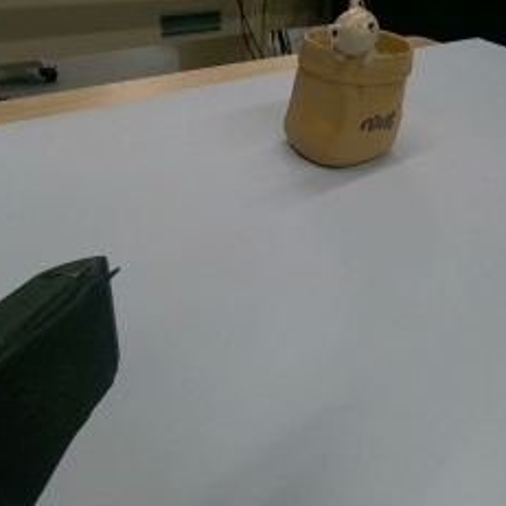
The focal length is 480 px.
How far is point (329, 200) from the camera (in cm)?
30.0
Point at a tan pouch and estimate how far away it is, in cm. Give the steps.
Pixel: (342, 121)
Edge pixels: (293, 86), (401, 107)
Span in pixels = √((401 - 293)² + (107 - 86)²) = 110 px
Actual span ≈ 7.5 cm
Distance = focal length × actual span / span in pixels = 480 × 7.5 / 110 = 32.7 cm
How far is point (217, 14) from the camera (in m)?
1.529
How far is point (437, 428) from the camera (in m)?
0.179
